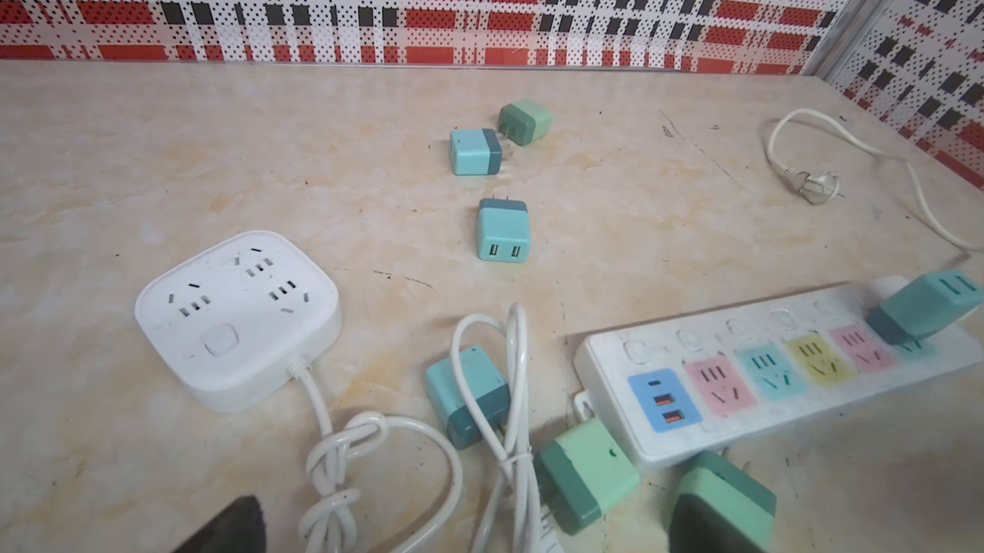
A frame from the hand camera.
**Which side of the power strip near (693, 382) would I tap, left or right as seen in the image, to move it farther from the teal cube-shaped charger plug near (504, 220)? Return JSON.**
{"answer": "left"}

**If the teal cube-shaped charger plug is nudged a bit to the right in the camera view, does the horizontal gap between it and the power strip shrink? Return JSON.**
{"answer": "yes"}

